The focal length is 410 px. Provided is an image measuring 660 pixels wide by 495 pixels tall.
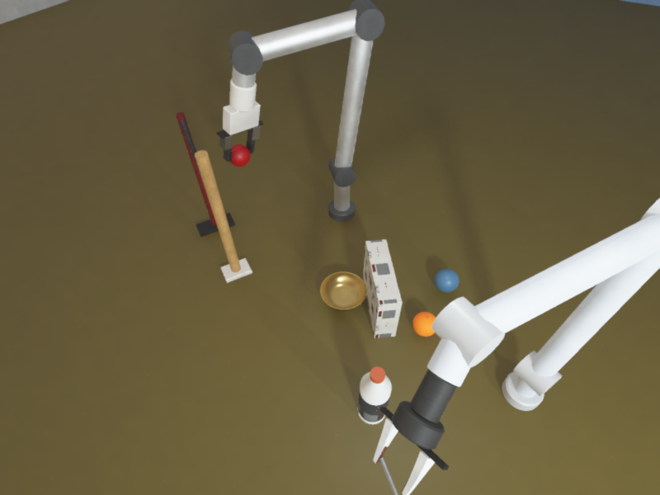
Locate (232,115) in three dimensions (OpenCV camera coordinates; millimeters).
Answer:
(-237, -320, 984)

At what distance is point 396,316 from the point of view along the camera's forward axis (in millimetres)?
1003

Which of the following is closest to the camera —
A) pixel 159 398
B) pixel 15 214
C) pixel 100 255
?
pixel 159 398

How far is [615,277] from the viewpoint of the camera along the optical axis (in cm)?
68.3

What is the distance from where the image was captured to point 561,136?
1.679 meters

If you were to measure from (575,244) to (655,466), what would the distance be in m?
0.640

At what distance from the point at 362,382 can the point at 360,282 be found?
1.202 feet

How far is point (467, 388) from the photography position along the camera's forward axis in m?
0.982

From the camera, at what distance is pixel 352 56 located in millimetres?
991

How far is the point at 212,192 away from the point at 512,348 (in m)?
0.857

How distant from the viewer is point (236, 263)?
1187mm

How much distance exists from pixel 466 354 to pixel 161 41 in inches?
101.68

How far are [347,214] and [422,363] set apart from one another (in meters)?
0.542

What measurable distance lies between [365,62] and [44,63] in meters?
2.134

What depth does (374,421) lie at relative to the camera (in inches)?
36.21

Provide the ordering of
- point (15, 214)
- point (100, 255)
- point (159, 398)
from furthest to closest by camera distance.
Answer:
point (15, 214) → point (100, 255) → point (159, 398)

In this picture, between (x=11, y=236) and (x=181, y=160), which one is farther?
(x=181, y=160)

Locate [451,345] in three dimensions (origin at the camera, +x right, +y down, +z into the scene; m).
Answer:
(0.163, 0.131, 0.544)

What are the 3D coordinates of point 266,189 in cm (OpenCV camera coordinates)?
(-23.5, -21.3, 148.7)

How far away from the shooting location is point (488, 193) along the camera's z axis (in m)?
1.452

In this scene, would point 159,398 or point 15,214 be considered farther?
point 15,214

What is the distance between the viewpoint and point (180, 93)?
6.470ft
